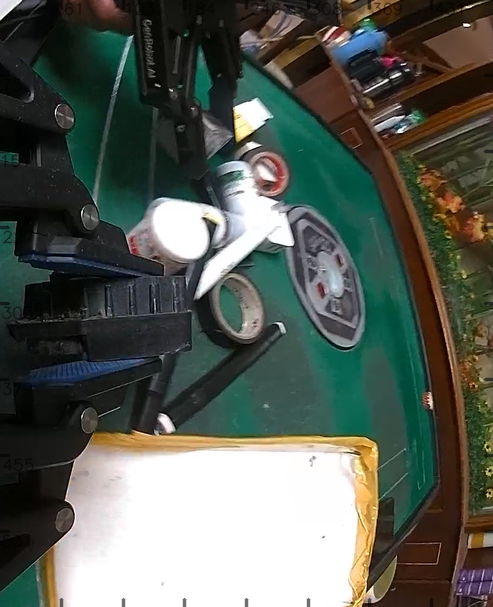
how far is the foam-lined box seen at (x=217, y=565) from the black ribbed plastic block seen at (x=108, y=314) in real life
Approximately 7.4 inches.
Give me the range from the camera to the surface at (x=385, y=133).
The surface at (x=385, y=133) sits about 56.5 inches away.
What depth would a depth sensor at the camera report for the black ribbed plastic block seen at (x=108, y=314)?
Estimated at 3.9 inches.
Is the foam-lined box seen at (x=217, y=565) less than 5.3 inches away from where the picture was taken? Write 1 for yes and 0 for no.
0
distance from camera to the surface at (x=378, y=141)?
Somewhere near 54.3 inches.
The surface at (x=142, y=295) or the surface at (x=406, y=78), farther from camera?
The surface at (x=406, y=78), I'd say.
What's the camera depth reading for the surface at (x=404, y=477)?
About 17.9 inches from the camera.
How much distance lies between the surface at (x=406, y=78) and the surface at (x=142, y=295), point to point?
That's roughly 82.3 inches.
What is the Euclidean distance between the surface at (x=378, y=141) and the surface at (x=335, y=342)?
Approximately 54.9 inches.
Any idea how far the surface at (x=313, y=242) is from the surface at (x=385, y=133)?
Best guess: 56.5 inches.
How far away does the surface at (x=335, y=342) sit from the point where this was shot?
Somewhere near 14.8 inches.
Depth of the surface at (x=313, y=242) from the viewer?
The camera is 16.1 inches from the surface at (x=313, y=242).
